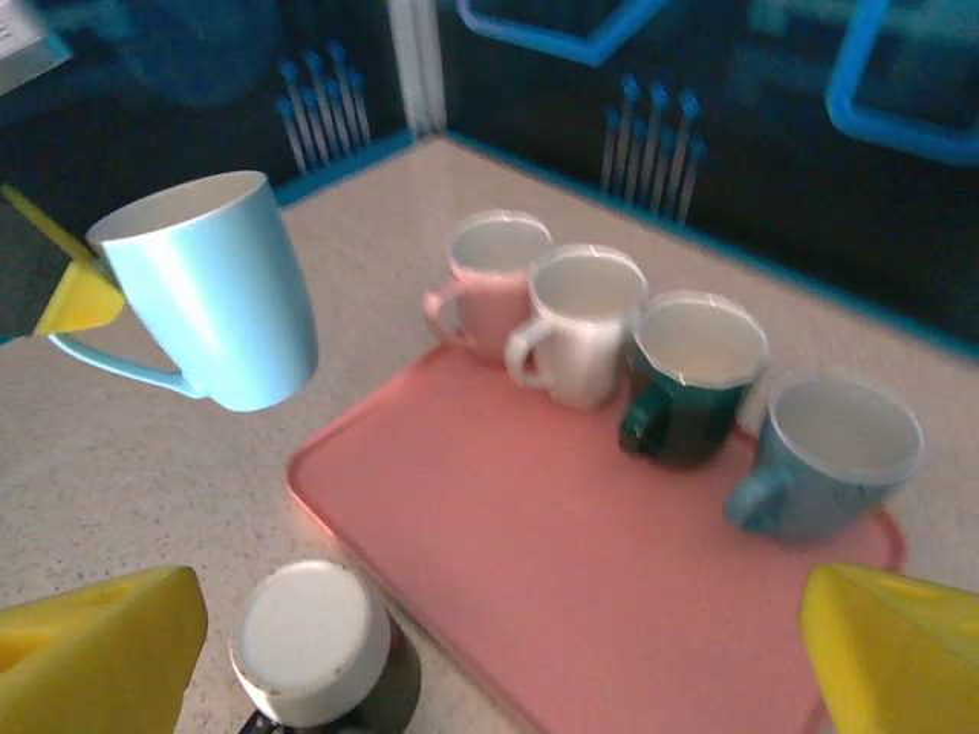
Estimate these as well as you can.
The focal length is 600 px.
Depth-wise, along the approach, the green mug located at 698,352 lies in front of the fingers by thirty centimetres.
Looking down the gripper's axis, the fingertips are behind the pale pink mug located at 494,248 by forty-two centimetres.
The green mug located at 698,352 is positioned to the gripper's right.
